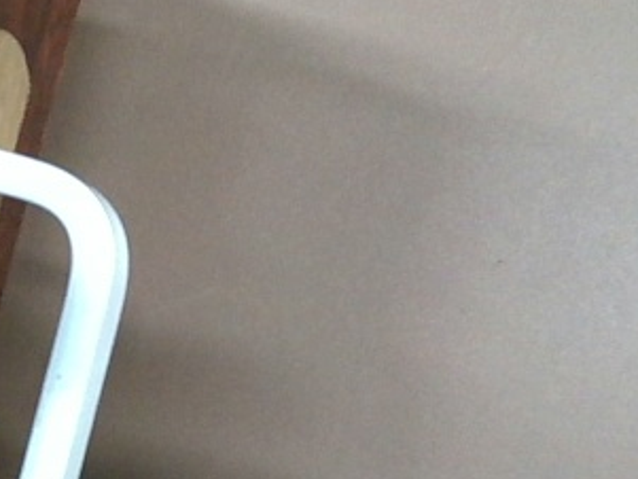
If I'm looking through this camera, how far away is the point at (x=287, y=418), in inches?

11 inches.

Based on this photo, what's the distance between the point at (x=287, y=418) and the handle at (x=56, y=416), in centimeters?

15 centimeters.

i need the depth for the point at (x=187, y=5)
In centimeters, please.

30 centimeters.

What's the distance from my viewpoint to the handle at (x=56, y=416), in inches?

5 inches.

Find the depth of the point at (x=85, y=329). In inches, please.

5 inches.

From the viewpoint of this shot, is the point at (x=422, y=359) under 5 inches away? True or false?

False.

